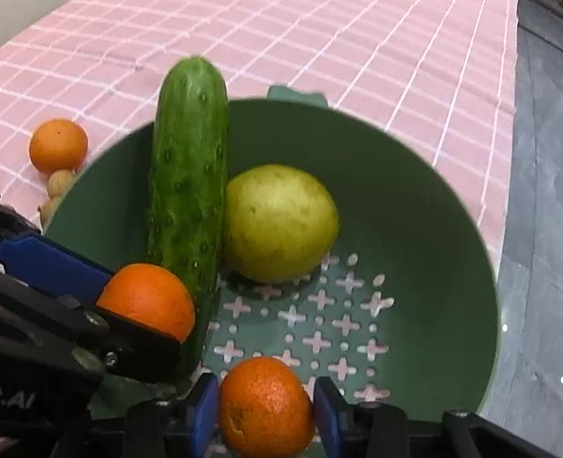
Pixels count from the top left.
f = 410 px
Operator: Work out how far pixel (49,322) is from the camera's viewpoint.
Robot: Roughly 7.4 centimetres.
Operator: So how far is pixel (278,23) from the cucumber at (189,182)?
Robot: Roughly 33.0 centimetres.
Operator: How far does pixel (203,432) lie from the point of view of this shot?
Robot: Roughly 9.4 centimetres.
